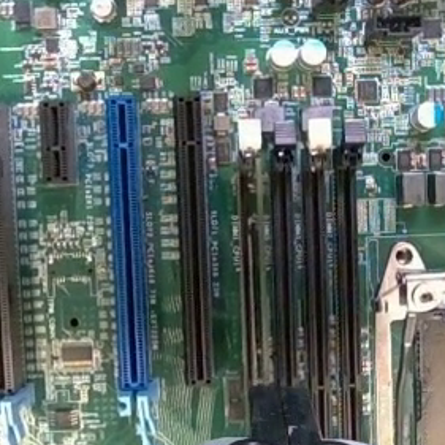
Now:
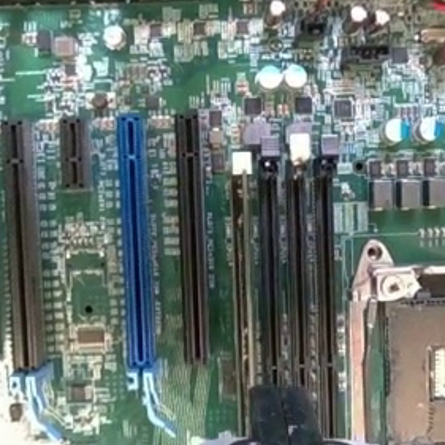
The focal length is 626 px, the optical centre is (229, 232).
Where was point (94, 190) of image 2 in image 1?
[80, 185]
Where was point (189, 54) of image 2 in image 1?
[190, 28]
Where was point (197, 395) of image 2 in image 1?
[199, 420]
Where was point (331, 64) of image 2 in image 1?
[354, 39]
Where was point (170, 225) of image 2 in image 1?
[168, 225]
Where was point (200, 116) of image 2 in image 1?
[203, 99]
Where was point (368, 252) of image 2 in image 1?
[396, 255]
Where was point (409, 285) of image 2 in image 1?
[443, 294]
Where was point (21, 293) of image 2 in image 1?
out of view
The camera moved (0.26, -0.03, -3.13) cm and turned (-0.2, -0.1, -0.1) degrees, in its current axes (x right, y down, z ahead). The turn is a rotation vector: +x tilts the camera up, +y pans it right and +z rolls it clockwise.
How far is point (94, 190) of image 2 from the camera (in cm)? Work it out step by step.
Same point in image 1: (80, 185)
Lens distortion: small
With the camera's turn undone = (80, 185) rotated by (0.2, 0.1, 0.1) degrees = (81, 183)
Shift in x = 81 - 94 = -13 px
Pixels from centre = 81 - 229 = -148 px
Depth = (focal length * move right - pixels from centre * move ahead) / shift = (626 * 0.26 - (-148) * (-3.13)) / (-13) = (162.76 - 463.24) / (-13) = -300.48 / (-13) = 23.1 cm
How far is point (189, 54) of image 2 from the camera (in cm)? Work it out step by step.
Same point in image 1: (190, 28)
Lens distortion: small
With the camera's turn undone = (190, 28) rotated by (0.2, 0.1, 0.1) degrees = (191, 26)
Shift in y = 26 - 54 = -28 px
Pixels from centre = 26 - 232 = -206 px
Depth = (focal length * move down - pixels from centre * move ahead) / shift = (626 * (-0.03) - (-206) * (-3.13)) / (-28) = (-18.78 - 644.78) / (-28) = -663.56 / (-28) = 23.7 cm
